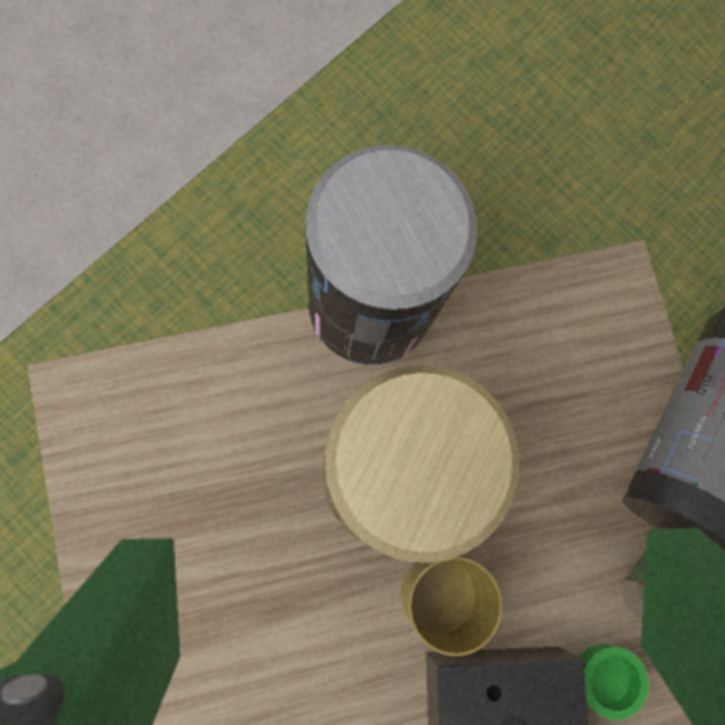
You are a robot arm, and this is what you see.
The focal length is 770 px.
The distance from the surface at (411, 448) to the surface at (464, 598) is 12.7cm.
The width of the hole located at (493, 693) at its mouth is 0.7cm.
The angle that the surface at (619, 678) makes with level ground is 1 degree.
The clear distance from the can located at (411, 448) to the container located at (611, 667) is 9.0cm.
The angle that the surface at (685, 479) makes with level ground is 32 degrees.
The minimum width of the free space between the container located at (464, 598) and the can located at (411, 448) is 0.5cm.
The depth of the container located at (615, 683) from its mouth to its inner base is 1.2cm.
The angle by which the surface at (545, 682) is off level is 0 degrees.
